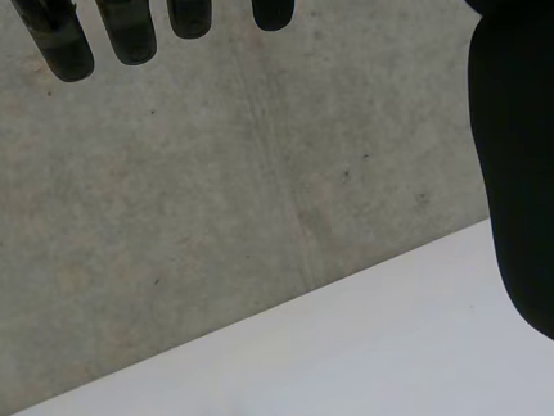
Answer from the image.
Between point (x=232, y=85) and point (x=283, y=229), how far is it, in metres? Approximately 0.214 m
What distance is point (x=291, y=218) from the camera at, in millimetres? Approximately 736 mm
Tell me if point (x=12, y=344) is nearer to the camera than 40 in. Yes
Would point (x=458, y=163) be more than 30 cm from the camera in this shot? Yes
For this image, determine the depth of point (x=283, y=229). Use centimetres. Approximately 73.6 cm
